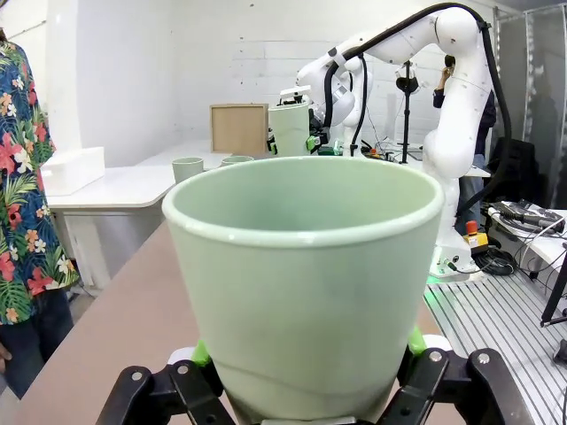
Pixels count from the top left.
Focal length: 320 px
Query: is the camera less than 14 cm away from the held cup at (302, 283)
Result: Yep.
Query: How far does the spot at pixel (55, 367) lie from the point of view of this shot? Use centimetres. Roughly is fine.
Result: 35 cm.
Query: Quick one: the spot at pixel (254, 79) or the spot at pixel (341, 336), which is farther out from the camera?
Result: The spot at pixel (254, 79).
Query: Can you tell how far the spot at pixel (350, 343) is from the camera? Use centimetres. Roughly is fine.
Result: 7 cm.
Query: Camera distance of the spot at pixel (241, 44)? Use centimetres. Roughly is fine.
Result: 323 cm.
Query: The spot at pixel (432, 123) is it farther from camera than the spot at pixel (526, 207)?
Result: Yep.
